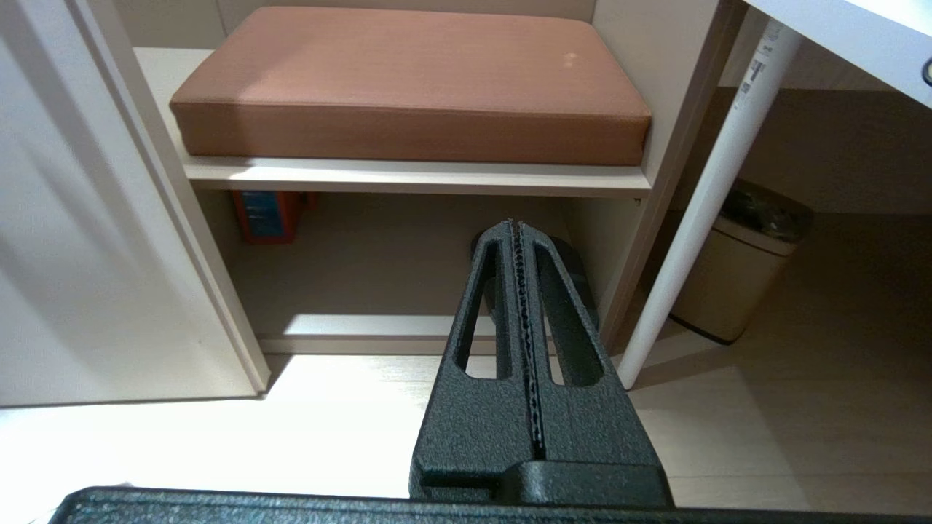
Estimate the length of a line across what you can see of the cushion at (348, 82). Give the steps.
Actual size ≈ 66.5 cm
Endpoints: (187, 79), (635, 90)
Size in the image = √((635 - 187)² + (90 - 79)²) = 448 px
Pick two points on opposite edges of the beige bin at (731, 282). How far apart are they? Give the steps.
Actual size ≈ 32.1 cm
Endpoints: (705, 335), (777, 194)
Size in the image = √((777 - 705)² + (335 - 194)²) = 158 px
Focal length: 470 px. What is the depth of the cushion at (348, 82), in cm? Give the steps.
Depth = focal length · actual size / size in the image = 470 · 66.5 / 448 = 69.8 cm
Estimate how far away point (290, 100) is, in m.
0.645
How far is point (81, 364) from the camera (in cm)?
76.7
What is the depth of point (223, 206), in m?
0.972
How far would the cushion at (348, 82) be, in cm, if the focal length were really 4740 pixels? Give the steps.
Depth = focal length · actual size / size in the image = 4740 · 66.5 / 448 = 703.6 cm
